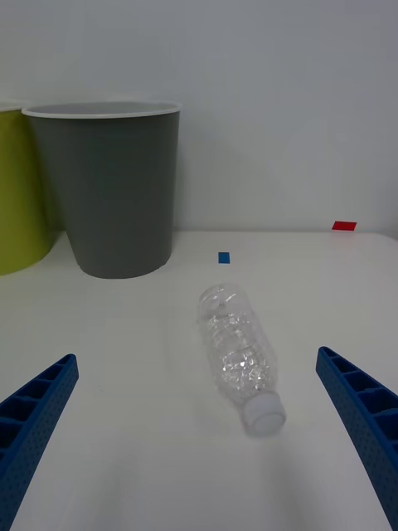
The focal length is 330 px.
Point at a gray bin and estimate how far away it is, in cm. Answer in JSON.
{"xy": [112, 183], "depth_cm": 40.5}
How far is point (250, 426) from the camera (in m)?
0.261
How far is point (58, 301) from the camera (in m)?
0.446
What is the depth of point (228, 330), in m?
0.394
